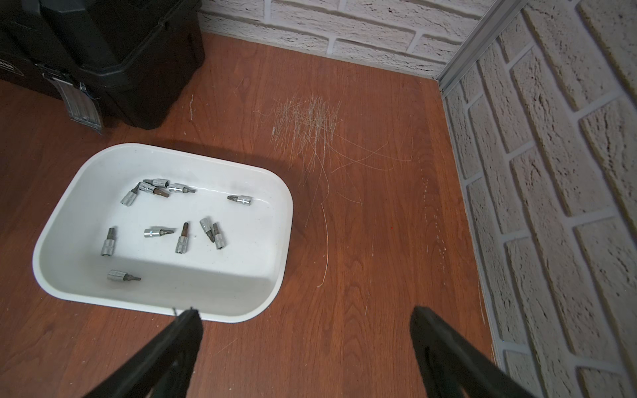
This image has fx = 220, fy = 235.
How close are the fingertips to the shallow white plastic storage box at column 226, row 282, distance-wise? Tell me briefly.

Approximately 22.5 centimetres.

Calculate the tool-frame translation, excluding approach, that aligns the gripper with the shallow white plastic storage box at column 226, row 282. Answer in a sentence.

Shift 10.6 centimetres left and 13.4 centimetres down.

